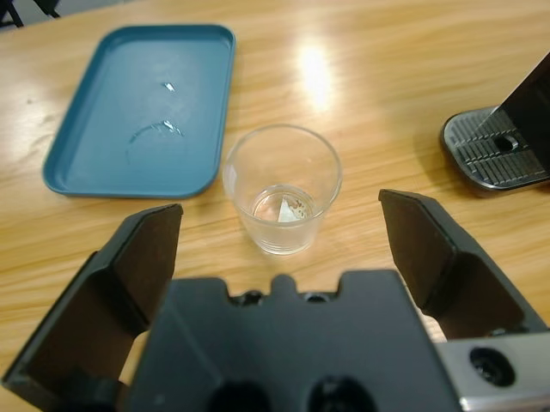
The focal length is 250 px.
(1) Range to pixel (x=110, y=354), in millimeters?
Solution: ~74 mm
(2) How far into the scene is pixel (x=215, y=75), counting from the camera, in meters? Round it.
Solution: ~0.29 m
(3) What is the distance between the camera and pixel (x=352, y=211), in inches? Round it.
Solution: ~9 in
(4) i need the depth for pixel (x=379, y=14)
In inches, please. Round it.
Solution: ~13 in
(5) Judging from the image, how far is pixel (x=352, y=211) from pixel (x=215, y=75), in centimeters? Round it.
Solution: ~22 cm
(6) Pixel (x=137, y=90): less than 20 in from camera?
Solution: yes
